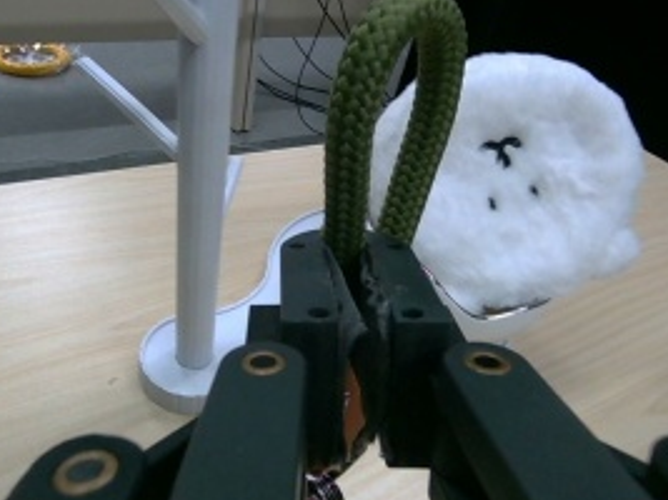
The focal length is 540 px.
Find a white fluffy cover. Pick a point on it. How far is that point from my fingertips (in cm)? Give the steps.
Where the fingertips would meet: pixel (347, 268), depth ≈ 11.2 cm
White fluffy cover: pixel (514, 256), depth ≈ 27.1 cm
Ahead = object depth − fingertip depth = 27.1 − 11.2 = 15.9 cm
Right of the fingertips ≈ 9.9 cm
Down from the fingertips ≈ 0.4 cm
Distance = √(ahead² + right² + down²) = √(15.9² + 9.9² + 0.4²) = 18.7 cm
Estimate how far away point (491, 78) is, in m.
0.263
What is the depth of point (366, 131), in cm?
9.3
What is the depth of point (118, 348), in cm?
29.7
